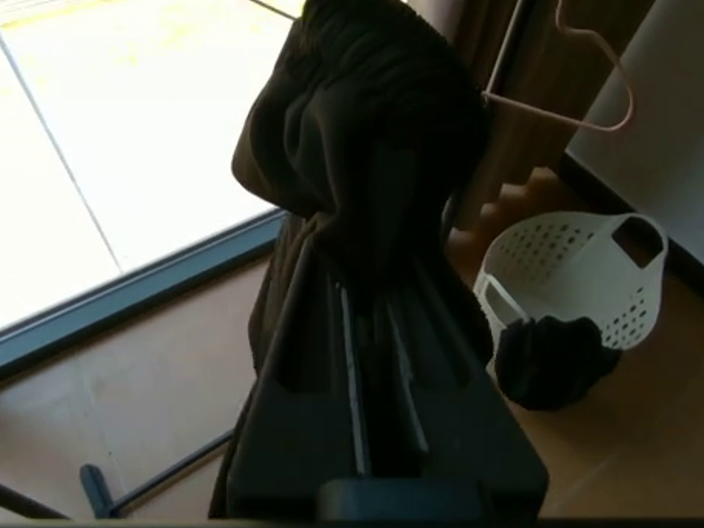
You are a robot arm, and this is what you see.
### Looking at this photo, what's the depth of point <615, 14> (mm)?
About 1191 millimetres

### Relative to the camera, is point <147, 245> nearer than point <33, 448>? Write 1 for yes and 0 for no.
0

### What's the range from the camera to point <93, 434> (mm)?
About 1127 millimetres

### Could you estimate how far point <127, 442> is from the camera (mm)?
About 1125 millimetres

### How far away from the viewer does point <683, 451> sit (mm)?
About 1246 millimetres

